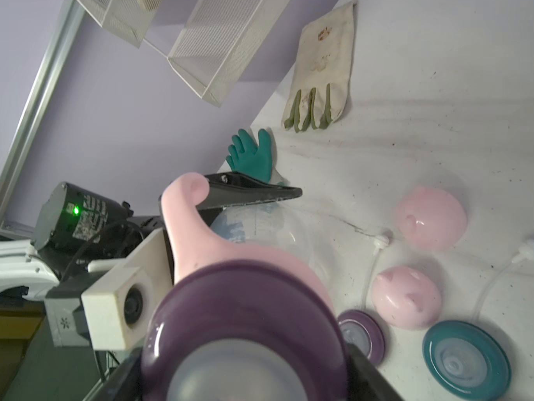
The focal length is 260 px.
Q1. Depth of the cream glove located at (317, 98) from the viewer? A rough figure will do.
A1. About 0.50 m.

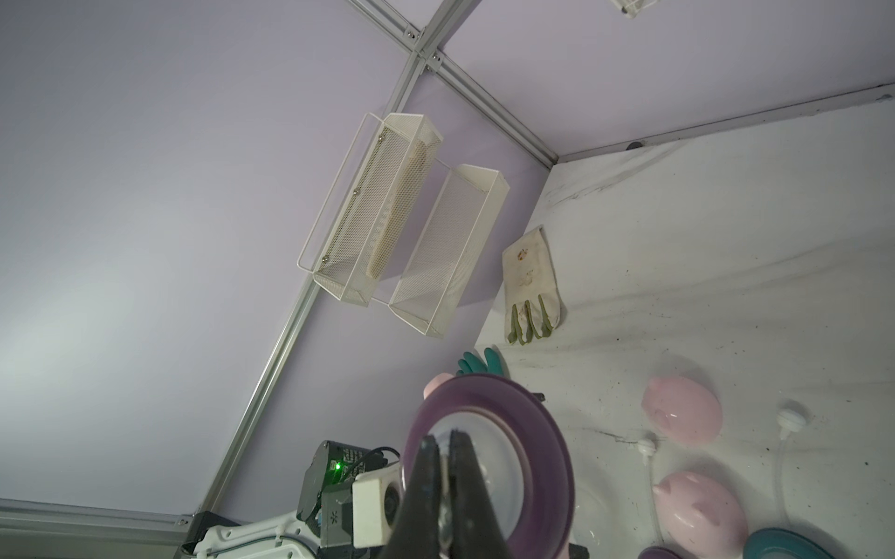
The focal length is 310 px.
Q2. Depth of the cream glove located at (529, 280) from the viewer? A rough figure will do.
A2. About 0.67 m.

